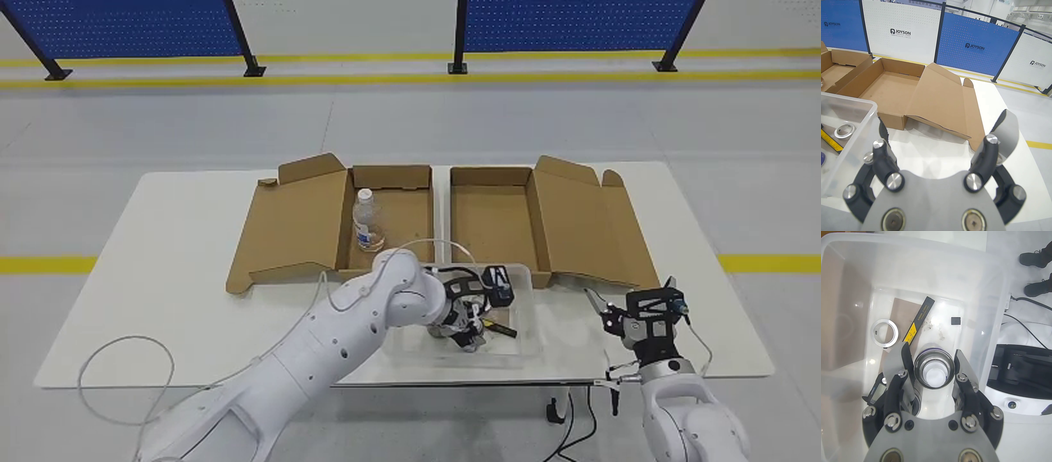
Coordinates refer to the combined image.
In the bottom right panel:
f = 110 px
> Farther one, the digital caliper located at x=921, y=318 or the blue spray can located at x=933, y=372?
the digital caliper
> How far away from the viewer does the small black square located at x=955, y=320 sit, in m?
0.196 meters
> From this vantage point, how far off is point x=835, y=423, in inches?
5.1 inches
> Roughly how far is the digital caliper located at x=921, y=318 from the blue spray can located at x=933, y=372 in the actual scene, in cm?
11.7 centimeters
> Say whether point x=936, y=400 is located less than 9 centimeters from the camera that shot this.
nope
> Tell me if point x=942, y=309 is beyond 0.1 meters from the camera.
yep
